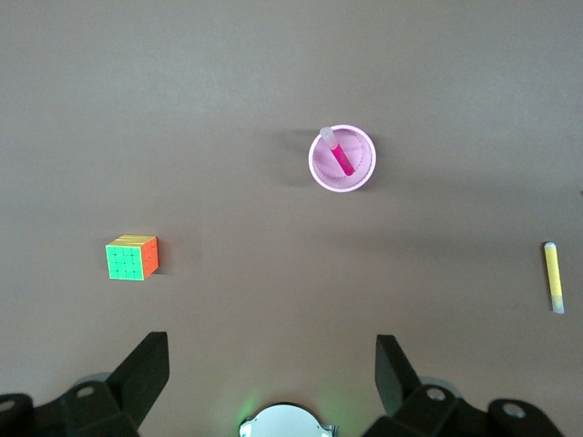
the cube camera depth = 56.8 cm
the pink cup distance from lens = 51.1 cm
the surface at 349,302 distance from lens = 63.0 cm
closest to lens, the surface at 135,357 or the surface at 281,248 = the surface at 135,357
